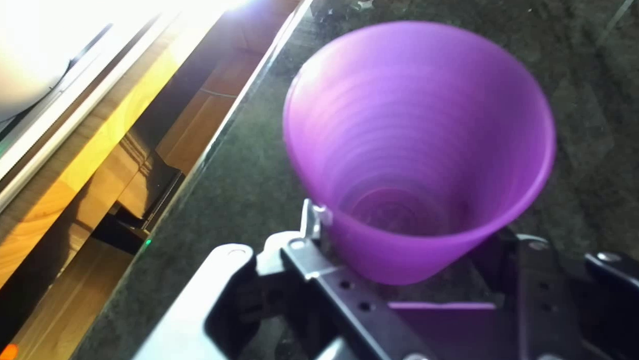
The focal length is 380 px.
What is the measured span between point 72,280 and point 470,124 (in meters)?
1.337

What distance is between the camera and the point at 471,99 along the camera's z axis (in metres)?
0.126

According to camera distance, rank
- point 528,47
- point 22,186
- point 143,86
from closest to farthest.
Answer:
1. point 528,47
2. point 22,186
3. point 143,86

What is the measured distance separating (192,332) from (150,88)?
0.413 meters

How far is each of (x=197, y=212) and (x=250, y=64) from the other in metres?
1.414

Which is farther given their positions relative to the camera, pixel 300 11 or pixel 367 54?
pixel 300 11

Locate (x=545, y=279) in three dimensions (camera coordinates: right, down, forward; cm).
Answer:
(6.0, 2.6, 9.9)

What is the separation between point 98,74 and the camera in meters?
0.396

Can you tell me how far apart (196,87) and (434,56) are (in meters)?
0.459

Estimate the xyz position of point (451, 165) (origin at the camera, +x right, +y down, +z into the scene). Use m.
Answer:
(0.052, -0.006, 0.149)

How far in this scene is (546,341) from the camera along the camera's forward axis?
0.246 ft

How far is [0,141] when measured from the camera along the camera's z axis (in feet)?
1.115

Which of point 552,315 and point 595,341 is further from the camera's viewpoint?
point 595,341

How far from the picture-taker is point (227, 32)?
1.810 feet

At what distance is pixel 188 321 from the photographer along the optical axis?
8.8 cm

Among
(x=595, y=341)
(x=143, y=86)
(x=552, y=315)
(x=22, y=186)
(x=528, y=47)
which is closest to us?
(x=552, y=315)

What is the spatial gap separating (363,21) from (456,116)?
0.149m

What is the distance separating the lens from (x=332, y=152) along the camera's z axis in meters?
0.155

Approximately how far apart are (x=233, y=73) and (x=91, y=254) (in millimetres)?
816

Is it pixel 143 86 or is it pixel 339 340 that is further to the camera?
pixel 143 86

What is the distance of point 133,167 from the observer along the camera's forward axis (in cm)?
46.2

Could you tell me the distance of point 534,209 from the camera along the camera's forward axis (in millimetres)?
178

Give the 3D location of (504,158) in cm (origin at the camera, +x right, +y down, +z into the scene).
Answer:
(5.8, -0.7, 11.9)
